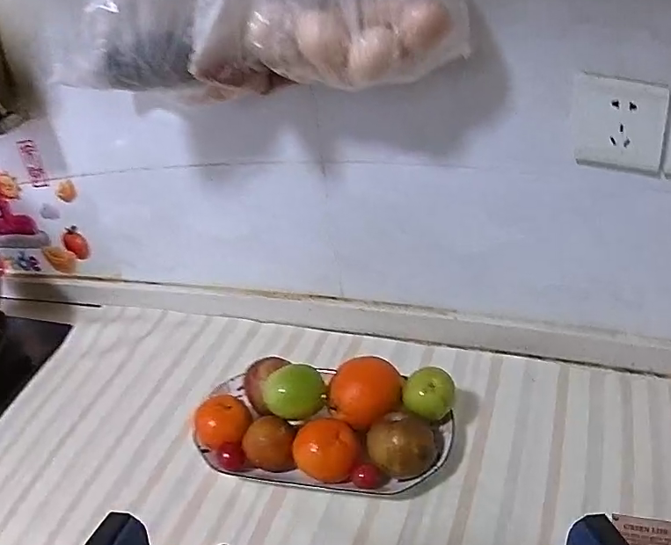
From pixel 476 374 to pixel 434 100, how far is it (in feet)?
1.016

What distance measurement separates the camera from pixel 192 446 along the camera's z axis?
569mm

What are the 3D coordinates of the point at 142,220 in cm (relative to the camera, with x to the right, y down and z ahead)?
(-26.6, -7.9, 72.5)

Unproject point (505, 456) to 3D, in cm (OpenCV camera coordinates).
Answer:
(17.1, 18.1, 50.5)

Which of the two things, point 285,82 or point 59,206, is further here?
point 59,206

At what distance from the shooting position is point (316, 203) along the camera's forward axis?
62.1 cm

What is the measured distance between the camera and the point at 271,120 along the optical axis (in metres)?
0.578

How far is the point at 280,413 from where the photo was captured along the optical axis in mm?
508

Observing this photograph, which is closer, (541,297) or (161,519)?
(161,519)

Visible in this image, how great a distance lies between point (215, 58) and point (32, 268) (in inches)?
25.90

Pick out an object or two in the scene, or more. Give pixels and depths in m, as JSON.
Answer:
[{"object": "white oval plate", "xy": [441, 464], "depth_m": 0.479}]

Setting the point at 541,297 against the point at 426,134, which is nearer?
the point at 426,134

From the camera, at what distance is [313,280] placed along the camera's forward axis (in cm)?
68.9

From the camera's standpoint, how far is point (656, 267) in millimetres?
512

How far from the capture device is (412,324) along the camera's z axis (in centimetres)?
66.0

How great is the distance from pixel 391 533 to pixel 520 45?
459 millimetres

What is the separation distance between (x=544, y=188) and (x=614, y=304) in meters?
0.162

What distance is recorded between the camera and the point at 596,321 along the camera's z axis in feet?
1.894
